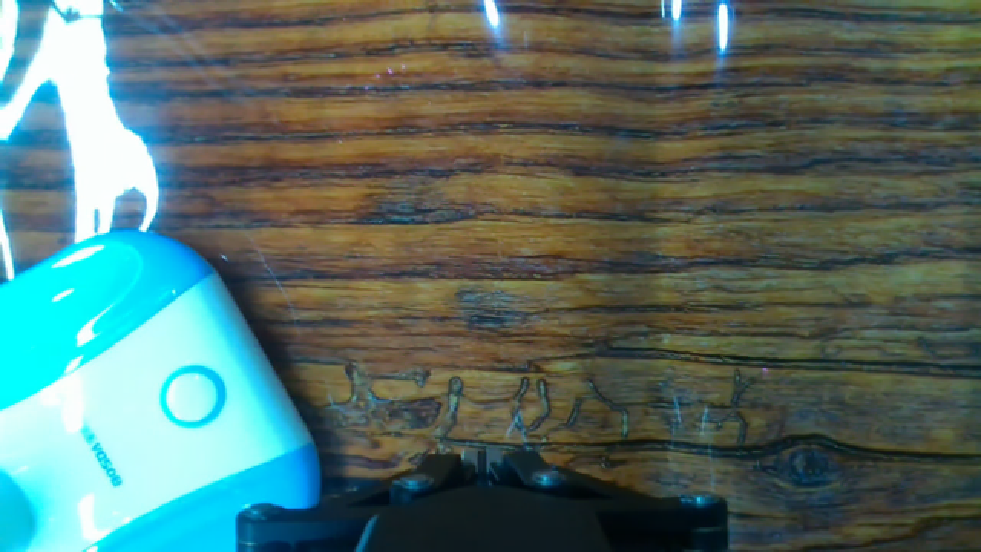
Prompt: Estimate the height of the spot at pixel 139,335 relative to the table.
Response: 3.0 cm

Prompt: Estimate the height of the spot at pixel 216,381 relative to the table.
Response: 2.8 cm

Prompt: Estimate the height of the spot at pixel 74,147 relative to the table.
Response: 0.0 cm

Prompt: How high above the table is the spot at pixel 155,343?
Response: 3.0 cm

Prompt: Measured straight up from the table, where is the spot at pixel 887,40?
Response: 0.0 cm

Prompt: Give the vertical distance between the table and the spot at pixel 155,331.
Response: 2.9 cm

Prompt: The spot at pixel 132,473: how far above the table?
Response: 3.3 cm

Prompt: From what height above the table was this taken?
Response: 33.2 cm

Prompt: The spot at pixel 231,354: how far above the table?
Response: 2.3 cm

